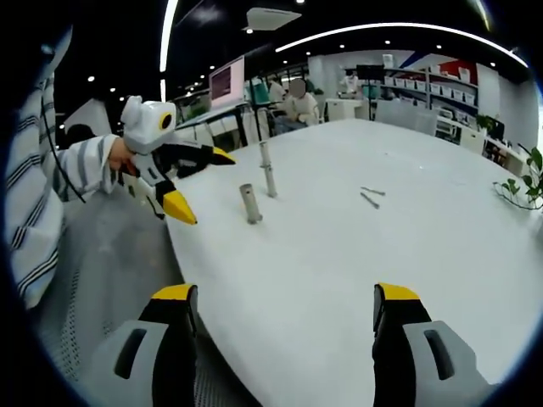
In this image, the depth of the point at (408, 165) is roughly 39.6 centimetres.
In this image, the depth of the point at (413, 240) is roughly 20.6 centimetres.
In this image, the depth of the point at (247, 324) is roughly 15.7 centimetres.
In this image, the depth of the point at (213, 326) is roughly 15.6 centimetres.
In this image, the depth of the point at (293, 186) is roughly 37.7 centimetres.
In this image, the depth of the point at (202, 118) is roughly 62.7 centimetres.
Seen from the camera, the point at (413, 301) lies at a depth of 7.1 centimetres.
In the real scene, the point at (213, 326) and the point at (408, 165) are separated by 54.7 centimetres, point to point.
